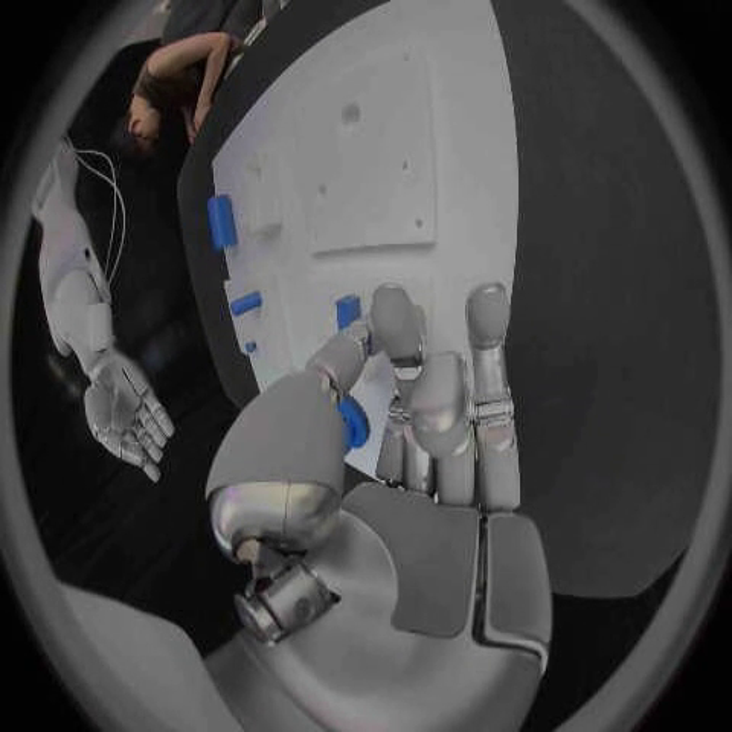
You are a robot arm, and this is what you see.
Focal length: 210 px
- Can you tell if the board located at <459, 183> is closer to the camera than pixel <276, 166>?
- Yes
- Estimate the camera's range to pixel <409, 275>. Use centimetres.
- 14.1 centimetres
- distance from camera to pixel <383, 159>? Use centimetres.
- 11.3 centimetres
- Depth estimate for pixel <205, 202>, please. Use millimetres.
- 269 millimetres
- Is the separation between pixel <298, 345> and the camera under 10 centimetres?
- No
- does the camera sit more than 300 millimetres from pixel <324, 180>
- No
